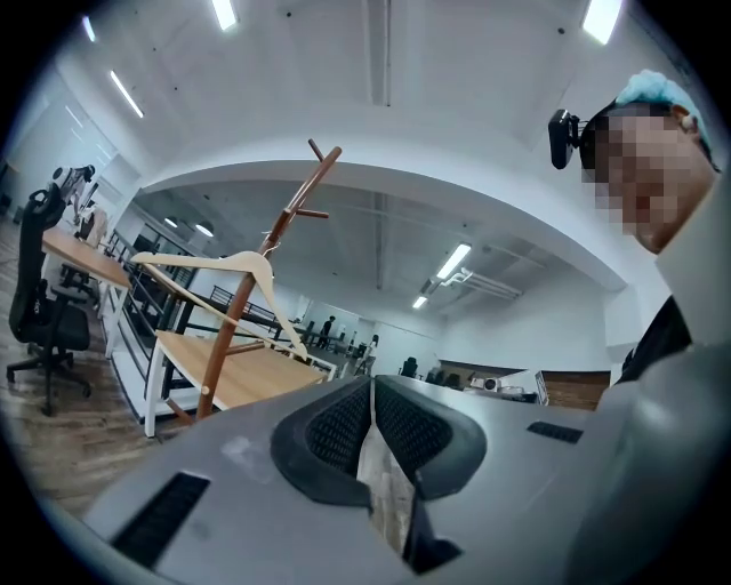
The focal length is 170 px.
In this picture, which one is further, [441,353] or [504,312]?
[441,353]

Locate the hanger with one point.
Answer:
(217, 264)

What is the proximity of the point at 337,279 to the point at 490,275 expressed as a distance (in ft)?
14.984

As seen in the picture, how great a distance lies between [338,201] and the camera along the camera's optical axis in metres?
2.982

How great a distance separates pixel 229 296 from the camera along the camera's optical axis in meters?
5.902

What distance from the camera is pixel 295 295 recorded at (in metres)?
5.817

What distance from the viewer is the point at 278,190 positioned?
2.938 meters

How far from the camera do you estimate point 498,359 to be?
2.751 meters

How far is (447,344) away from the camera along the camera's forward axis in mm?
5410

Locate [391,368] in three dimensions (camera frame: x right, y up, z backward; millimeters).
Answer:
(813, -2668, -5632)

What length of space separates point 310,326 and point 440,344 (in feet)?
15.300

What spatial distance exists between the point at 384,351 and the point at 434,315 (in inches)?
85.84

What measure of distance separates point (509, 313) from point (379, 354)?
13.651ft

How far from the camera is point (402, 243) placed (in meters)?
3.548

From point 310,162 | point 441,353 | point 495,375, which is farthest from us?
point 441,353

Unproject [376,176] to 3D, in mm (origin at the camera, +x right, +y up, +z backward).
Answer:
(56, 736, -983)

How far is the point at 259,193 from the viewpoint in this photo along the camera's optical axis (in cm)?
311.4

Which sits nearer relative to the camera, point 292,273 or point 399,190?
point 399,190
